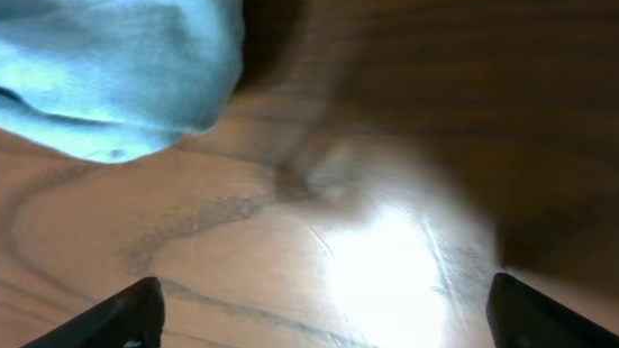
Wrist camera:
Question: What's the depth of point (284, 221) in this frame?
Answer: 12.7 centimetres

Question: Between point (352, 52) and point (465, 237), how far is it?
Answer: 6.2 centimetres

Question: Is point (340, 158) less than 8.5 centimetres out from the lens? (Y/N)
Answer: N

